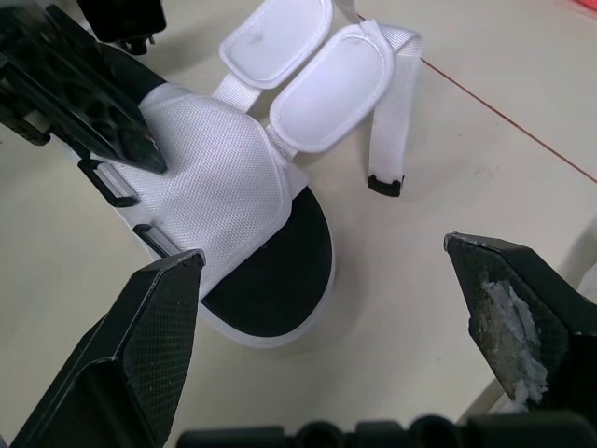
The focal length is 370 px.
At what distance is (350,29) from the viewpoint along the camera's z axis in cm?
17.5

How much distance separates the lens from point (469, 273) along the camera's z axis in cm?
9.0

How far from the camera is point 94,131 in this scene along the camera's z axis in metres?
0.138

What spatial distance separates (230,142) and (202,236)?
4.5 centimetres

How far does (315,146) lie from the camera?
7.05 inches

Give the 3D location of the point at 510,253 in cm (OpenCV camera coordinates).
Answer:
(4.3, 0.6, 7.5)

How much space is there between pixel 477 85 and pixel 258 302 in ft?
0.918

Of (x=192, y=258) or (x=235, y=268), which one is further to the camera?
(x=235, y=268)

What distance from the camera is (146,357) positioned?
6.7 cm

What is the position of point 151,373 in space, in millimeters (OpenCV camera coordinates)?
(-28, 28, 68)

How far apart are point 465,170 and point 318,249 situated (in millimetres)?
149

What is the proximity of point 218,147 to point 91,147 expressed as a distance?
0.051 metres

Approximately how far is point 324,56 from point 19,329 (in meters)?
0.216

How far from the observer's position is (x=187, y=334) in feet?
0.295

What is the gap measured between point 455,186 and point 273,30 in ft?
0.551

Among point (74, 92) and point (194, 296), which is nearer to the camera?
point (194, 296)

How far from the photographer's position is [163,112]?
6.61 inches

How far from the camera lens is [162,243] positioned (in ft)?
0.528

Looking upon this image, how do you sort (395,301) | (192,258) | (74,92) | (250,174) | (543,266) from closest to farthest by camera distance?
(543,266) < (192,258) < (74,92) < (250,174) < (395,301)

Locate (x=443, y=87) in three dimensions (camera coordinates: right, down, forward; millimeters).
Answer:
(124, -120, 315)

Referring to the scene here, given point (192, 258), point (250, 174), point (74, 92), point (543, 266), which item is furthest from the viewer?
point (250, 174)

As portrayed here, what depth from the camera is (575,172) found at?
0.951 ft

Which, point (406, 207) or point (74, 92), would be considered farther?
point (406, 207)
